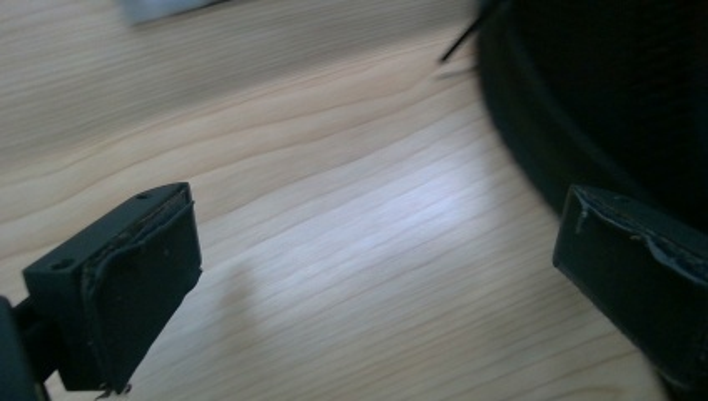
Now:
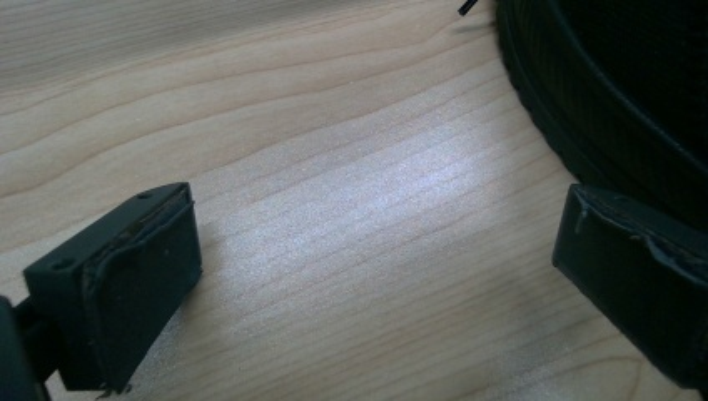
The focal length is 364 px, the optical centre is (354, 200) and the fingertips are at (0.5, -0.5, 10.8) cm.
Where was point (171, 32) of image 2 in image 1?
[183, 95]
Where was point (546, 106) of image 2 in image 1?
[524, 144]
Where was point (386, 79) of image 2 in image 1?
[373, 126]
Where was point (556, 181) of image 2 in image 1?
[536, 216]
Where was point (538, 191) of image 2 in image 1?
[517, 226]
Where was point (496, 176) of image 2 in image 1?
[473, 214]
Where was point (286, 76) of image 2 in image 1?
[283, 128]
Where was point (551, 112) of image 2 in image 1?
[528, 151]
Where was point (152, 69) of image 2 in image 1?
[167, 128]
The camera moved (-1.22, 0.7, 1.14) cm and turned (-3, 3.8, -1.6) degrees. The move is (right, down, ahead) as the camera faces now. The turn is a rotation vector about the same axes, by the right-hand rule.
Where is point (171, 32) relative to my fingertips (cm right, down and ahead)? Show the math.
Match in image 1: (183, 95)
Lens distortion: small
With the camera's turn undone = (183, 95) rotated by (3, -3.8, 1.6) degrees = (153, 65)
Parallax in y = 65 - 32 = 33 px
Pixels from centre = 65 - 200 = -135 px
Depth = (focal length * move down - pixels from centre * move ahead) / parallax = (364 * 0.7 - (-135) * 1.14) / 33 = (254.8 - (-153.9)) / 33 = 408.7 / 33 = 12.4 cm
Right of the camera = (x - centre x) * depth / focal length = (171 - 354) * 12.4 / 364 = -6.2 cm
Down from the camera = (y - centre y) * depth / focal length = (32 - 200) * 12.4 / 364 = -5.7 cm
From the fingertips = (right, down, depth) - fingertips = (-6.2, -5.7, 12.4) - (0.5, -0.5, 10.8) = (-6.7, -5.2, 1.6) cm
Is that point where the fingertips would close? no
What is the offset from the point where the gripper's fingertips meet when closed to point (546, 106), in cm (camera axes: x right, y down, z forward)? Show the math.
Match in image 1: (524, 144)
Lens distortion: small
With the camera's turn undone = (524, 144) rotated by (3, -3.8, 1.6) degrees = (499, 131)
Parallax in x = 499 - 546 = -47 px
Pixels from centre = 499 - 354 = 145 px
Depth = (focal length * move right - pixels from centre * move ahead) / parallax = (364 * (-1.22) - 145 * 1.14) / (-47) = (-444.08 - 165.3) / (-47) = -609.38 / (-47) = 13.0 cm
Right of the camera = (x - centre x) * depth / focal length = (546 - 354) * 13.0 / 364 = 6.9 cm
Down from the camera = (y - centre y) * depth / focal length = (106 - 200) * 13.0 / 364 = -3.4 cm
From the fingertips = (right, down, depth) - fingertips = (6.9, -3.4, 13.0) - (0.5, -0.5, 10.8) = (6.4, -2.9, 2.2) cm
Is that point where the fingertips would close? no
